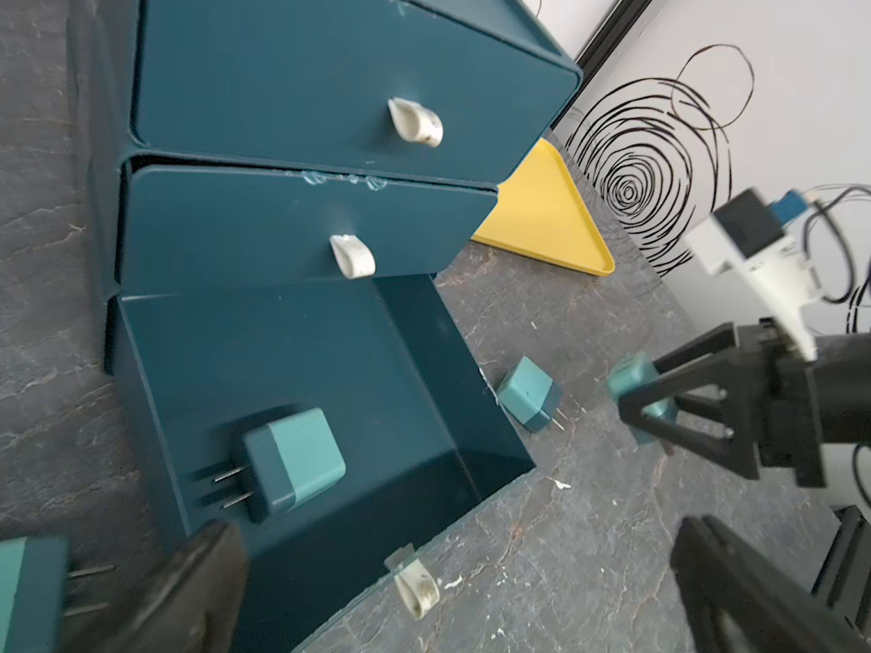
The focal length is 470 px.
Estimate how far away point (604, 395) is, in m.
0.469
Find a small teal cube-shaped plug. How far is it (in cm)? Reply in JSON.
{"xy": [529, 394], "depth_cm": 37.6}
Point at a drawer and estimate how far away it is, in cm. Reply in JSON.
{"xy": [219, 226], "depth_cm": 19.2}
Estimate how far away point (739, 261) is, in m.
0.261
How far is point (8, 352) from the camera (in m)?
0.232
